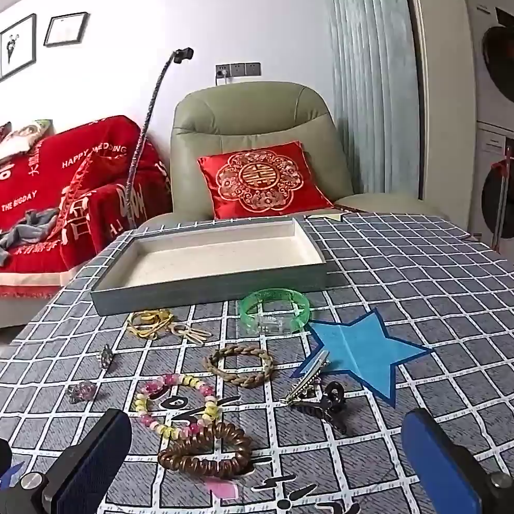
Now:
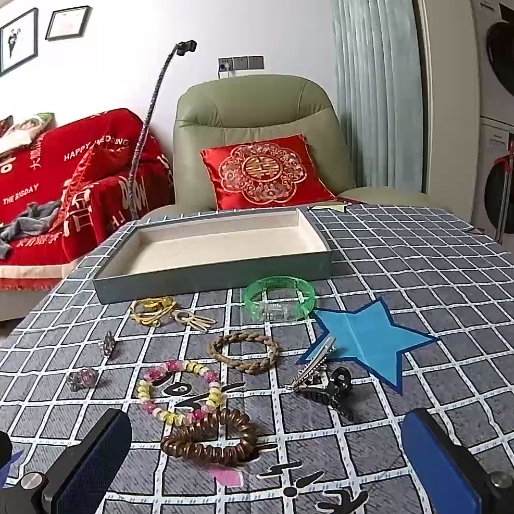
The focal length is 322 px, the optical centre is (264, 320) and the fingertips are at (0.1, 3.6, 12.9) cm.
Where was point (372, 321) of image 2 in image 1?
[366, 333]
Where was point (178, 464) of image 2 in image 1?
[175, 476]
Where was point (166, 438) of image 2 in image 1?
[163, 452]
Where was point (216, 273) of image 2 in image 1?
[212, 285]
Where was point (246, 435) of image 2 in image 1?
[241, 449]
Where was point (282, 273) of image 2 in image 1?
[278, 285]
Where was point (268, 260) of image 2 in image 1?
[264, 272]
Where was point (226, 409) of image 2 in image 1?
[222, 422]
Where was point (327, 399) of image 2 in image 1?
[320, 413]
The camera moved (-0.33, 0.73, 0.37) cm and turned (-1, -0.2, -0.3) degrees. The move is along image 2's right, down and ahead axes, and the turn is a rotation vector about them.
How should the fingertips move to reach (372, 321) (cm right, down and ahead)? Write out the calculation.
Match in image 1: (366, 333)
Lens distortion: small
Corrected for the turn = (366, 333) rotated by (1, 0.2, 0.3) degrees = (367, 328)
Disparity in y = 328 - 321 = 7 px, too small to triangulate
Depth: about 30.2 cm
Right of the camera: about 10.5 cm
Down from the camera: about 0.1 cm
Offset = (right, down, depth) - fingertips = (10.5, 0.1, 30.2) - (0.1, 3.6, 12.9) = (10.4, -3.5, 17.3) cm
Between the fingers? no
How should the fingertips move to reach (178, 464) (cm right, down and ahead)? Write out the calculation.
Match in image 1: (175, 476)
Lens distortion: too large to triangulate
Depth: about 18.5 cm
Right of the camera: about -5.5 cm
Down from the camera: about 9.2 cm
Offset = (right, down, depth) - fingertips = (-5.5, 9.2, 18.5) - (0.1, 3.6, 12.9) = (-5.6, 5.6, 5.6) cm
Between the fingers? no
